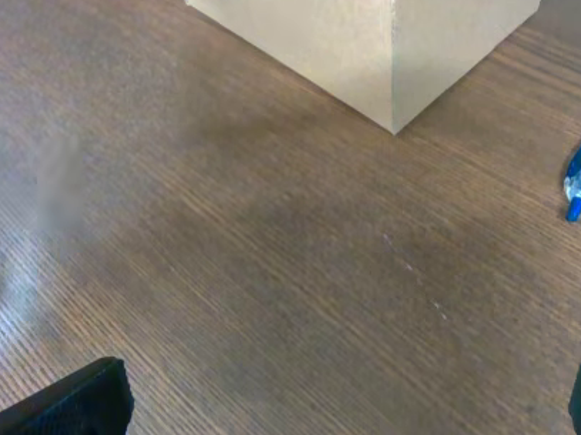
(1) I want the one farther from the camera, the surface at (200,374) or the surface at (220,127).
Solution: That would be the surface at (220,127).
(2) is the surface at (163,295) nearer to camera compared to the surface at (20,90)
Write 1 for yes and 0 for no.
Solution: 1
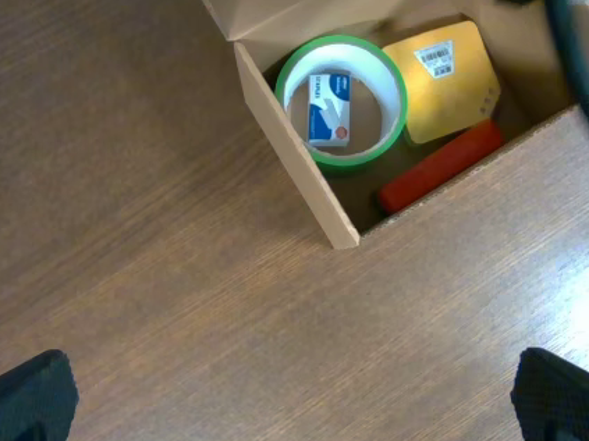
(3) is the surface at (545,416) nearer to camera compared to the surface at (120,103)
Write 1 for yes and 0 for no.
Solution: 1
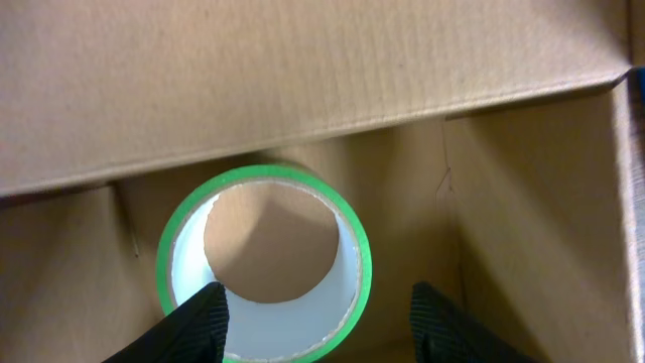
(4) is the surface at (350,304) nearer to camera compared to the surface at (158,95)
Write 1 for yes and 0 for no.
Solution: 0
